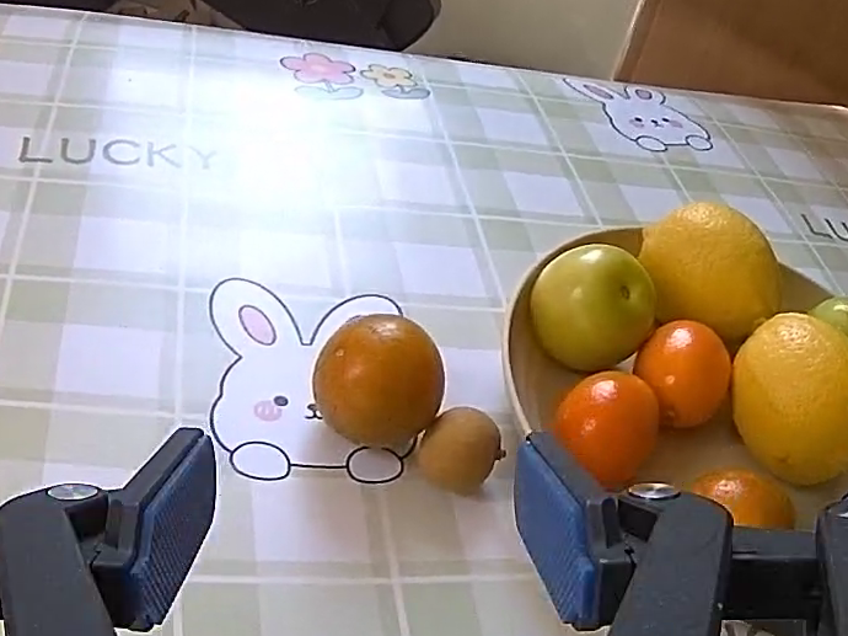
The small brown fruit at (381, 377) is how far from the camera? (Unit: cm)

~27.8 centimeters

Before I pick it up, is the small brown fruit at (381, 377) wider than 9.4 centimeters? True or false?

false

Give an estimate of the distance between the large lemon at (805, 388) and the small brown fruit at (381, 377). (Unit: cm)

~14.7 centimeters

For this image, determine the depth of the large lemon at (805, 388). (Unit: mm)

~286 millimeters

